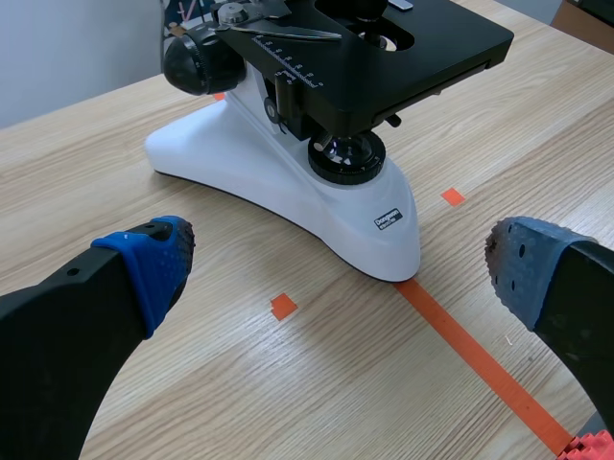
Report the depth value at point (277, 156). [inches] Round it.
13 inches.
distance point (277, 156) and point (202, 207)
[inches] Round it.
4 inches.
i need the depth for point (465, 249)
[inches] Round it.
14 inches.
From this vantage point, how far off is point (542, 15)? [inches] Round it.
40 inches.
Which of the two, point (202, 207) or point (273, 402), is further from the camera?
Point (202, 207).
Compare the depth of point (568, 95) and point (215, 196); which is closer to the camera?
Point (215, 196).
